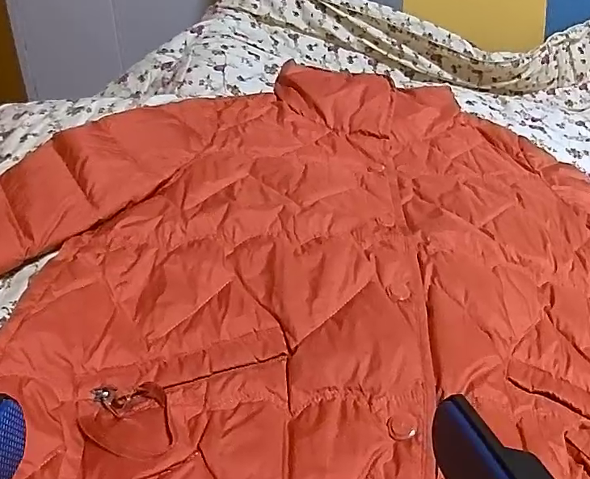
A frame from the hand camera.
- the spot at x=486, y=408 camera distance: 26.8 cm.
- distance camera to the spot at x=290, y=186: 44.1 cm.
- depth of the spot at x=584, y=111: 110.5 cm.
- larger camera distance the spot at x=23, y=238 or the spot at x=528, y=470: The spot at x=23, y=238.
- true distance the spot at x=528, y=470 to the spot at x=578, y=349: 30.8 cm.
